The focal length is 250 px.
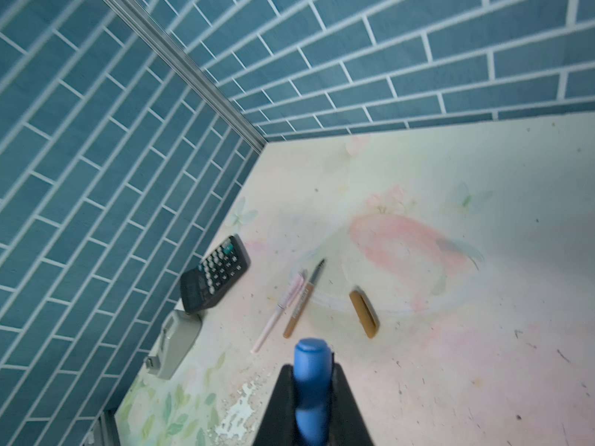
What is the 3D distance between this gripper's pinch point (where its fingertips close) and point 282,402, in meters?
0.024

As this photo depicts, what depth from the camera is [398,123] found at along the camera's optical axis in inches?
17.00

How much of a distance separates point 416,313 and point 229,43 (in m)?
0.521

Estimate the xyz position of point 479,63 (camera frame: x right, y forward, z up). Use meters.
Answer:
(0.213, 0.291, 0.174)

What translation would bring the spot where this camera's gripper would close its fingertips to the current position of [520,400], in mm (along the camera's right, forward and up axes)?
(183, 103, -85)

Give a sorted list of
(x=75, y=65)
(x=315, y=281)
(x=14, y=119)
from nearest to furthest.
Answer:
(x=315, y=281) < (x=14, y=119) < (x=75, y=65)

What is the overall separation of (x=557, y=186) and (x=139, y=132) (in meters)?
0.703

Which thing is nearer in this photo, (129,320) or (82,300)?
(82,300)

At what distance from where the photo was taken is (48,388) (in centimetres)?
52.1

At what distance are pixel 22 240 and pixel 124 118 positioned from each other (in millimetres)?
277

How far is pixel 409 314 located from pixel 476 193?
0.161 m

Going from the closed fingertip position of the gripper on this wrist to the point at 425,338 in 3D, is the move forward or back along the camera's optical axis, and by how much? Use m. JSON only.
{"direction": "forward", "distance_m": 0.167}

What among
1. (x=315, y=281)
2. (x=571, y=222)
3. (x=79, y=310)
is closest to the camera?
(x=571, y=222)

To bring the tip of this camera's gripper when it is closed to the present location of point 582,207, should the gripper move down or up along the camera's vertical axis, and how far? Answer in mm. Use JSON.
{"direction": "up", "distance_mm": 69}

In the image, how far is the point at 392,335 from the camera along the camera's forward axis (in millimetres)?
280

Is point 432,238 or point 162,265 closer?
point 432,238

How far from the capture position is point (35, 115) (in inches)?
18.33

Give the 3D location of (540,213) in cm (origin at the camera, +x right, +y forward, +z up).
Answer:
(25.1, 24.8, 0.9)

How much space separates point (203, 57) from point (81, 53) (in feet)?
0.692

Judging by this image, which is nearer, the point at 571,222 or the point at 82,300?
the point at 571,222

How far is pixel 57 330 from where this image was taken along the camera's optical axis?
1.703ft

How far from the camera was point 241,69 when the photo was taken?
527 mm

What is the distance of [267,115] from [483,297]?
0.553 metres

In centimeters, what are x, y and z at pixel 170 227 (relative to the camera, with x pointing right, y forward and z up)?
(-31.1, 63.2, -1.3)

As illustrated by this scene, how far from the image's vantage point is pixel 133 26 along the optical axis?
1.745 feet

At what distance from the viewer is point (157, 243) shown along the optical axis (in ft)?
2.025

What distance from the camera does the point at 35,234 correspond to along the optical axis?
482 mm
